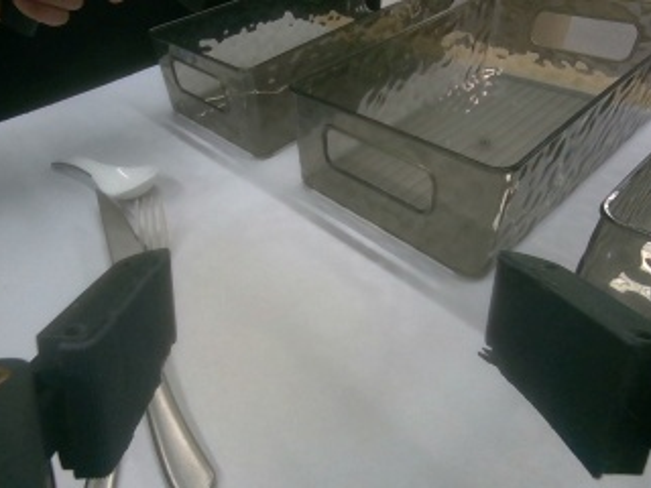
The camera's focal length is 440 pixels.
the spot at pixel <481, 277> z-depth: 26 cm
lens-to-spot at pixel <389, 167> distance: 31 cm
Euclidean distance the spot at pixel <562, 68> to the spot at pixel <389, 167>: 22 cm
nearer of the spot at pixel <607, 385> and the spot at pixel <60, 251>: the spot at pixel <607, 385>
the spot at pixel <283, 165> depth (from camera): 35 cm
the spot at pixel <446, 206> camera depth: 24 cm
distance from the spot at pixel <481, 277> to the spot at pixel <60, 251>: 28 cm
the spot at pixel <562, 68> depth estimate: 41 cm
